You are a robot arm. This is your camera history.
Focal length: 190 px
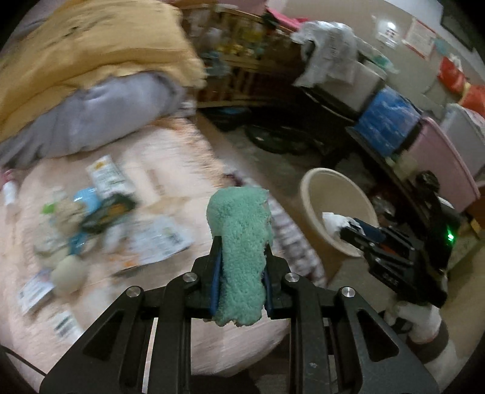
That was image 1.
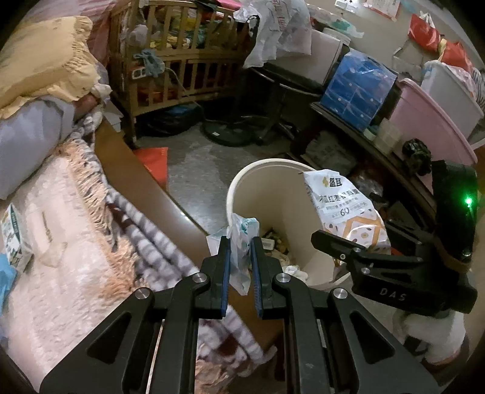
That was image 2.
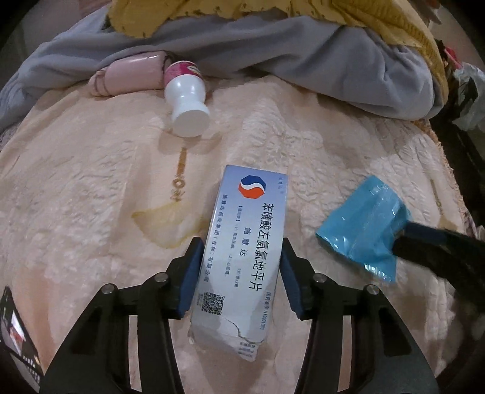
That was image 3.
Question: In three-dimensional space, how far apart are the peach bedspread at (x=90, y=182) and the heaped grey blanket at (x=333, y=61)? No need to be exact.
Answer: Approx. 13 in.

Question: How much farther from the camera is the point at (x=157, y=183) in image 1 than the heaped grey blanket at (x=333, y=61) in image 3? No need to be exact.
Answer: 5 in.

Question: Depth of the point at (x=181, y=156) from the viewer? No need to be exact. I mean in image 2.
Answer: Approx. 38 in.

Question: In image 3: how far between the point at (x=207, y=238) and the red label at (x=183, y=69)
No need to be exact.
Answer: Approx. 8 in.

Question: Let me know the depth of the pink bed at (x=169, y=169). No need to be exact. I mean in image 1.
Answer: Approx. 13 in.

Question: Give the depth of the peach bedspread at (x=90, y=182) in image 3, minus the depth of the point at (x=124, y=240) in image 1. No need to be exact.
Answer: -3 in.

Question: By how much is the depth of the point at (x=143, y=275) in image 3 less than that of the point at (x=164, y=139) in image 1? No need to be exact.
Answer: 9 in.

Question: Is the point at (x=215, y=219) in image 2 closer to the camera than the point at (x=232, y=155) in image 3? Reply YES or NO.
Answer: NO.

